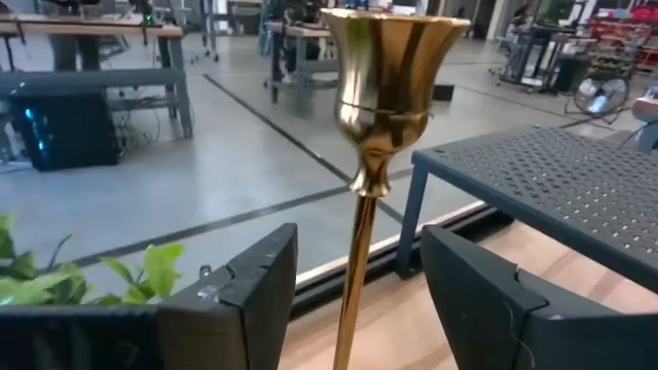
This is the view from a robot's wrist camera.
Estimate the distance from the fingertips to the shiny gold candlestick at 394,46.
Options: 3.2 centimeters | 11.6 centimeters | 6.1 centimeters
6.1 centimeters
